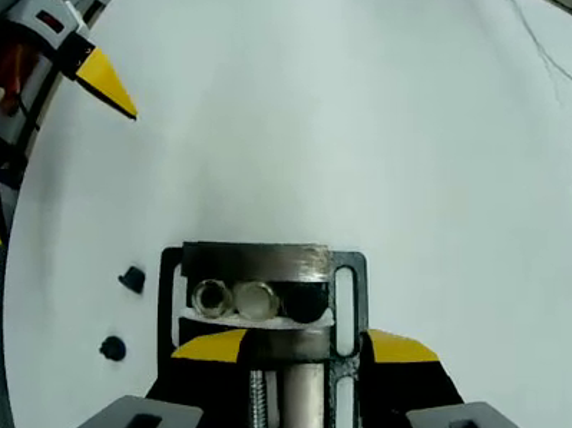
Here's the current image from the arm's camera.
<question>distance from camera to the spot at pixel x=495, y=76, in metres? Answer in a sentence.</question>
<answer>The spot at pixel x=495, y=76 appears at a camera distance of 0.252m.</answer>
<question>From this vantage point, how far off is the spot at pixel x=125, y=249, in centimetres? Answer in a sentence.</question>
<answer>The spot at pixel x=125, y=249 appears at a camera distance of 19.9cm.</answer>
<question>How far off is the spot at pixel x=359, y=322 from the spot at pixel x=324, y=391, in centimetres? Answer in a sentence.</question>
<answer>A straight line from the spot at pixel x=324, y=391 to the spot at pixel x=359, y=322 would be 5.1cm long.</answer>
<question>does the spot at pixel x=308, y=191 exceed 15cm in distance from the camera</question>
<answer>yes</answer>
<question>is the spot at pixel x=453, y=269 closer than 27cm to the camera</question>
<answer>yes</answer>
